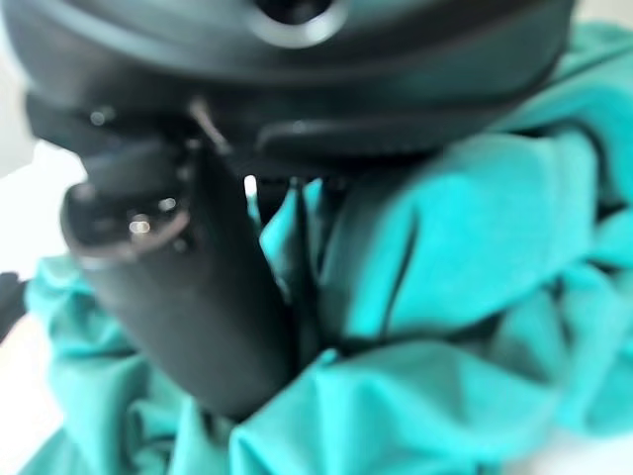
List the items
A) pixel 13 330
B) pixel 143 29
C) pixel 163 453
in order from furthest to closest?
pixel 13 330 → pixel 163 453 → pixel 143 29

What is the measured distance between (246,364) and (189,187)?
41mm

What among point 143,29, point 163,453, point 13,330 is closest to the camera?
point 143,29

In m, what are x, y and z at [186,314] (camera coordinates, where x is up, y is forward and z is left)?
(-0.013, 0.059, 0.025)

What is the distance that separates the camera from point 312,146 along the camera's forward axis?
2.41 inches

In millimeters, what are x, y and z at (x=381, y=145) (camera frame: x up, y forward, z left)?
(22, 63, -14)

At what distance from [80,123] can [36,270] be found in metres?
0.088

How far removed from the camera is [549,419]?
69 millimetres

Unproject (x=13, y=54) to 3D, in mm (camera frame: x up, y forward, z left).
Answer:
(30, 46, 48)

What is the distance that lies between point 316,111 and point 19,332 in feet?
0.893

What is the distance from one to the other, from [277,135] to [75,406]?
91 mm

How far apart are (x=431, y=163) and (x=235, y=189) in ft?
0.150

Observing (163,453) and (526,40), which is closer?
(526,40)

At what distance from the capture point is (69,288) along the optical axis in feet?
0.321

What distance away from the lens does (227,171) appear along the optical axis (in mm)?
62

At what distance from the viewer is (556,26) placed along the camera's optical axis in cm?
4.8

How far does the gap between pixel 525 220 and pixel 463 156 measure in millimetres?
21

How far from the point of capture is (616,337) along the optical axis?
0.069 meters

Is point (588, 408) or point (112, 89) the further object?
point (588, 408)

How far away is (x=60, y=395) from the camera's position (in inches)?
3.30

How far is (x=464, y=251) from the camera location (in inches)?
2.73

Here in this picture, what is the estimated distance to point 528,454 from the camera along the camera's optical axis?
0.107m
